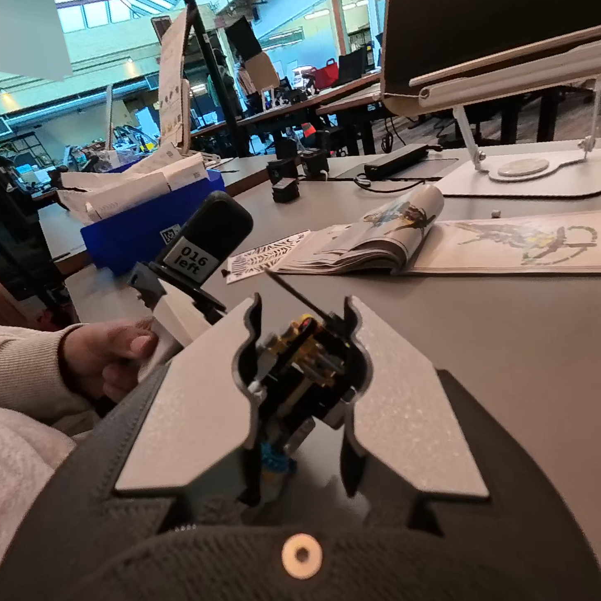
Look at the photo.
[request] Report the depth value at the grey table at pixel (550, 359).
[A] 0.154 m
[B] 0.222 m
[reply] B
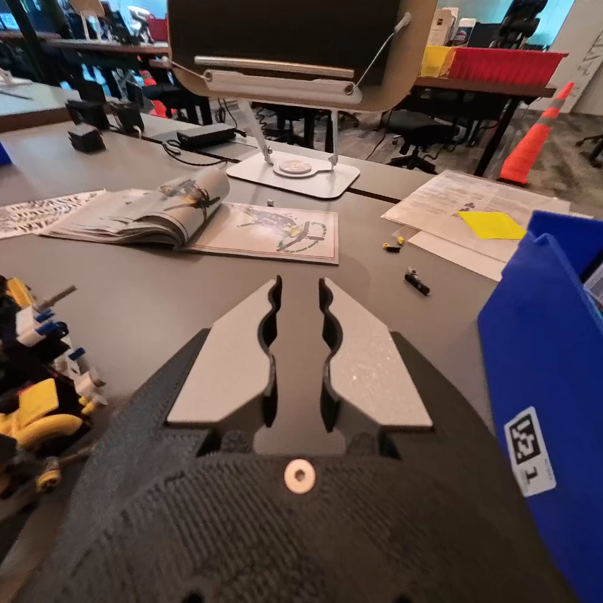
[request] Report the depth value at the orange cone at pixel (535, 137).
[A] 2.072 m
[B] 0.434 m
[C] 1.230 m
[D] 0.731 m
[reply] A
